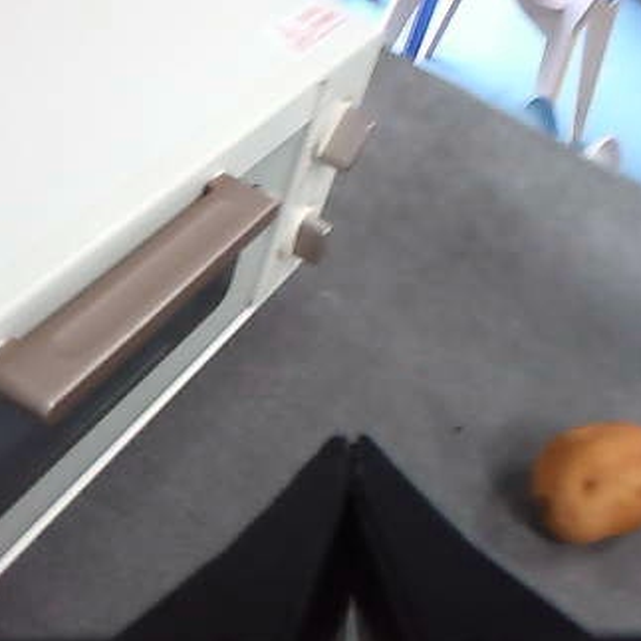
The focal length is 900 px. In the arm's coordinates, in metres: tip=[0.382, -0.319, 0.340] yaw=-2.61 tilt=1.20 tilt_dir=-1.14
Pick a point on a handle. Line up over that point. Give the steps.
Handle: pixel (131, 294)
Going straight down, the gripper lands: below the image
Error right in the image ≈ -0.046 m
Error up in the image ≈ 0.150 m
Image right, in the arm's axes = (cos(yaw), sin(yaw)) = (cos(-2.61), sin(-2.61)) = (-0.862, -0.507)
Image up, in the arm's axes = (-sin(yaw), cos(yaw)) = (0.507, -0.862)
Move = error right × image right + error up × image up = -0.046 × (-0.862, -0.507) + 0.150 × (0.507, -0.862) = (0.116, -0.106) m
New position = tip + move = (0.382, -0.319) + (0.116, -0.106) = (0.498, -0.425) m
Distance to move = √(0.116² + (-0.106)²) = 0.157 m
Already lined up (within 0.02 m)? 0.157 ≥ 0.02, so no
